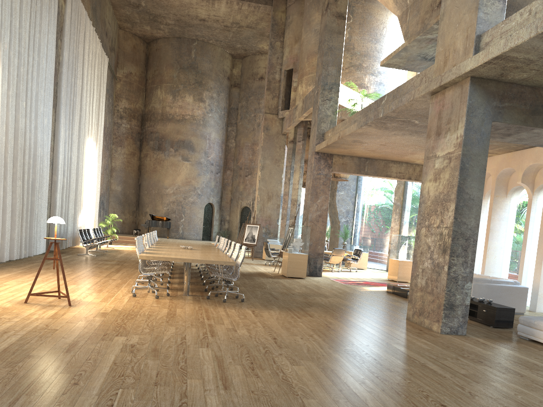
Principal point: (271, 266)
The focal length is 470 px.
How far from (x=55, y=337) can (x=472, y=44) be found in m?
6.89

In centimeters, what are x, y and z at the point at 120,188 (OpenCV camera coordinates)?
(-865, -443, 2663)

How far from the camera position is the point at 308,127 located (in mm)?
22185

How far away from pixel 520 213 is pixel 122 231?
101 ft

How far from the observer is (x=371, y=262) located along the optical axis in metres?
35.2

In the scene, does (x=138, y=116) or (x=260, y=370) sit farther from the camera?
(x=138, y=116)

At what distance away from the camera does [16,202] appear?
439 inches

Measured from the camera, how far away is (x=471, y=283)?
7152 millimetres

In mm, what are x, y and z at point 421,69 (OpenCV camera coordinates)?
(4181, -5496, 13007)

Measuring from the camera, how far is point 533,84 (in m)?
6.94

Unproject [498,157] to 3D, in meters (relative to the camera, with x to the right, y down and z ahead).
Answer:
(6.02, -2.89, 12.37)

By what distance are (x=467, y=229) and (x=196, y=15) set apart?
69.0ft

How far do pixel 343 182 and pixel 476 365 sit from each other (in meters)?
16.6

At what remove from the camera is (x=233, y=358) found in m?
4.85

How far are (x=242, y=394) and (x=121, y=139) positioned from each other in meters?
25.3

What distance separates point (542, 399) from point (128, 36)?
91.1 ft

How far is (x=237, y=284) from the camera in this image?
36.0 feet

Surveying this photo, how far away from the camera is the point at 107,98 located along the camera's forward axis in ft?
76.9

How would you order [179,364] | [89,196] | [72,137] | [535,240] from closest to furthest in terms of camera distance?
[179,364] < [72,137] < [89,196] < [535,240]

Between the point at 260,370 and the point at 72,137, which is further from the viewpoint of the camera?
the point at 72,137

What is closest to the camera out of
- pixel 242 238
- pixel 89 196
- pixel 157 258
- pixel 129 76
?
pixel 157 258

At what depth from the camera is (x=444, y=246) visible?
720 cm

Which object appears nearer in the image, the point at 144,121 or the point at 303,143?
the point at 303,143
